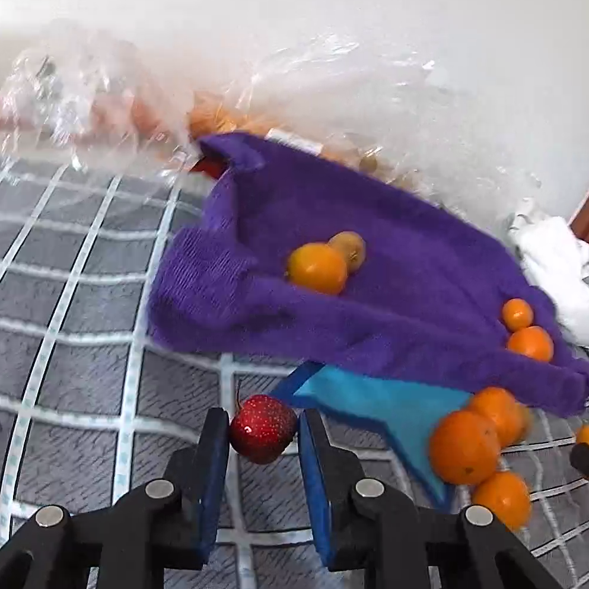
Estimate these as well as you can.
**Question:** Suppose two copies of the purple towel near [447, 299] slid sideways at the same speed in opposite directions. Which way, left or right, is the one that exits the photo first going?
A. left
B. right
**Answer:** B. right

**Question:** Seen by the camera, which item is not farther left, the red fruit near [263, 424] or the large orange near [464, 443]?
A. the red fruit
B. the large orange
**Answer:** B. the large orange

